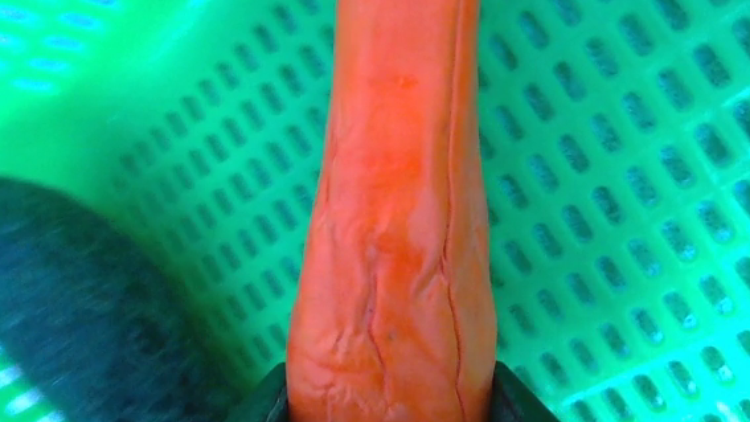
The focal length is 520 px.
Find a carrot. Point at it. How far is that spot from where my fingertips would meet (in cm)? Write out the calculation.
Where the fingertips would meet: pixel (391, 391), depth ~ 9.5 cm
Carrot: pixel (392, 347), depth ~ 7.3 cm
Forward = object depth - fingertip depth = 7.3 - 9.5 = -2.2 cm
Right of the fingertips ~ 0.0 cm
Down from the fingertips ~ -1.4 cm
Distance = sqrt(forward**2 + right**2 + down**2) = sqrt((-2.2)**2 + 0.0**2 + (-1.4)**2) = 2.6 cm
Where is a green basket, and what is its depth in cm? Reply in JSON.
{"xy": [142, 25], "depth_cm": 11.7}
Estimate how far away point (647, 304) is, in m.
0.097
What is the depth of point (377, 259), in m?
0.074
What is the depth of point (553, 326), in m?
0.104
